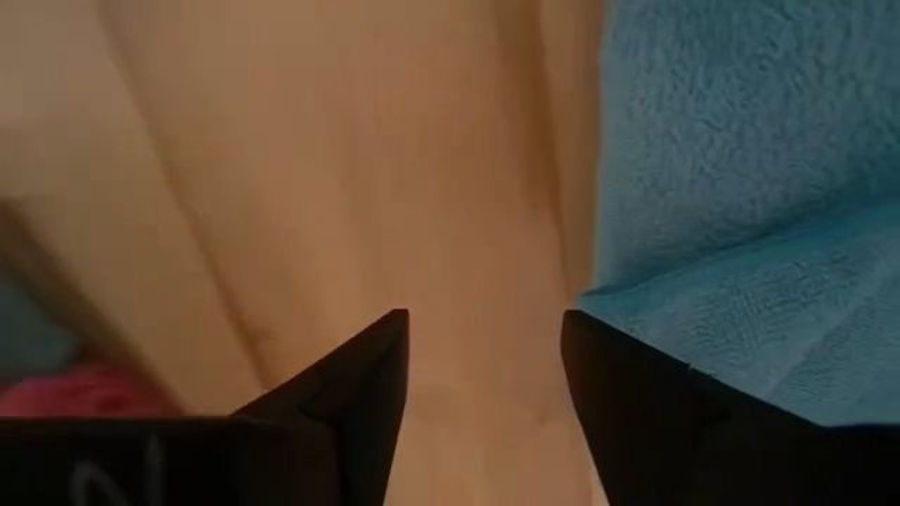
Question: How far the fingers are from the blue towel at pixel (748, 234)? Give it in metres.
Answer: 0.091m

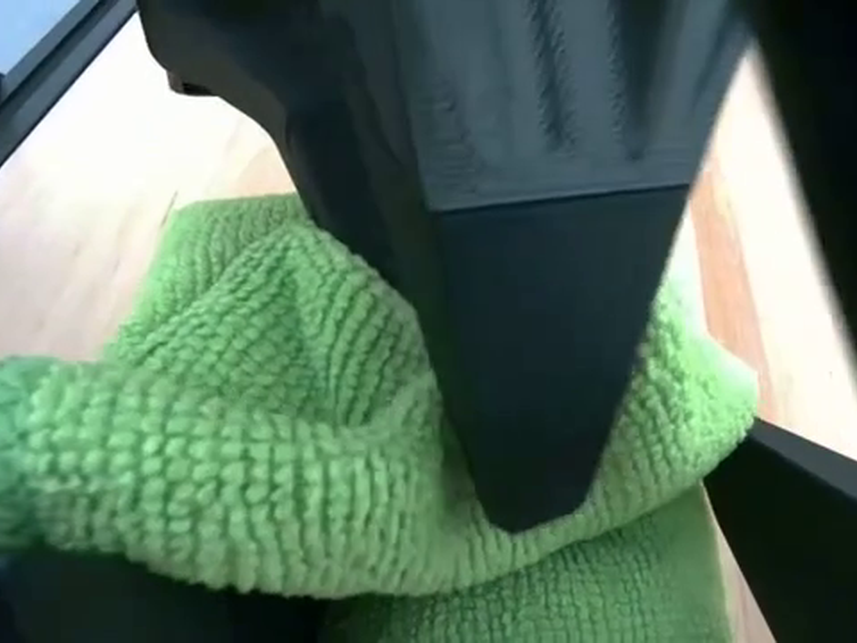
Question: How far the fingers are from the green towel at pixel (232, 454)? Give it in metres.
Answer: 0.062m

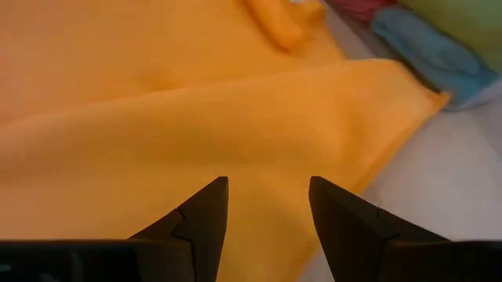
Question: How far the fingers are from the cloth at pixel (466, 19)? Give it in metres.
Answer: 0.172m

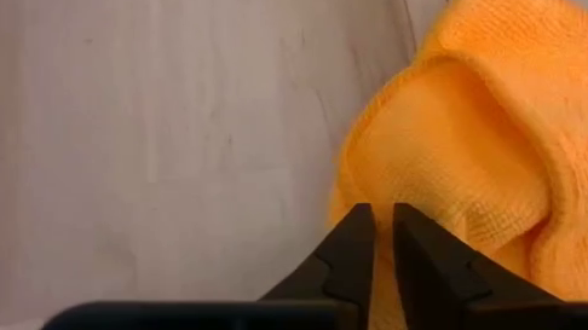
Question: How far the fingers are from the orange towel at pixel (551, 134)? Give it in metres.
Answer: 0.051m

